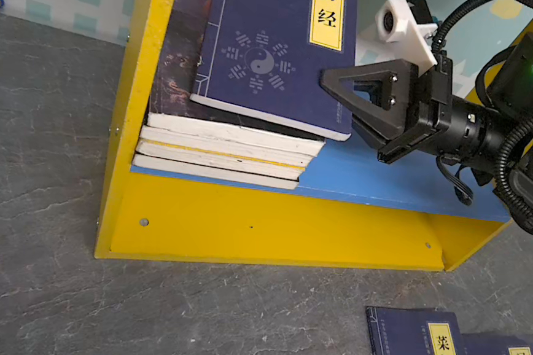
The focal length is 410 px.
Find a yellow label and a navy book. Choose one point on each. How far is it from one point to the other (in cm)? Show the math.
Yellow label: pixel (442, 333), depth ~ 54.6 cm
Navy book: pixel (282, 15), depth ~ 37.0 cm
Gap in the image plane ~ 38.9 cm
Depth gap = 54.6 - 37.0 = 17.6 cm
Distance = sqrt(gap in the image plane**2 + depth gap**2) = sqrt(38.9**2 + 17.6**2) = 42.7 cm
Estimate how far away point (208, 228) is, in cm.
48.4
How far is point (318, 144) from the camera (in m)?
0.365
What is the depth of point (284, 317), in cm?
47.2
